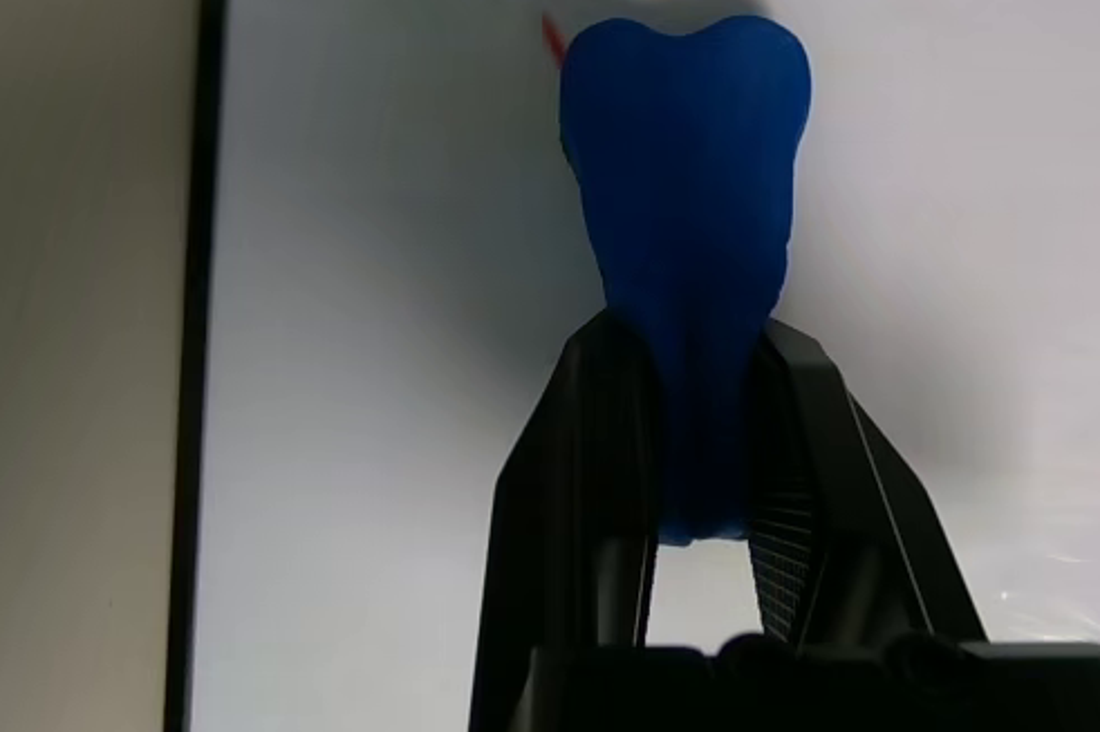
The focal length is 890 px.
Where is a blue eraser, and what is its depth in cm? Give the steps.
Location: (682, 126)
Endpoints: (685, 36), (685, 542)
Size in the image = 542 - 36 = 506 px
Physical size ~ 7.0 cm
Distance = focal length * physical size / size in the image = 890 * 7.0 / 506 = 12.3 cm
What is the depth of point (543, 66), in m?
0.137
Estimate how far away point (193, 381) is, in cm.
14.3
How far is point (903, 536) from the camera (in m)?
0.088
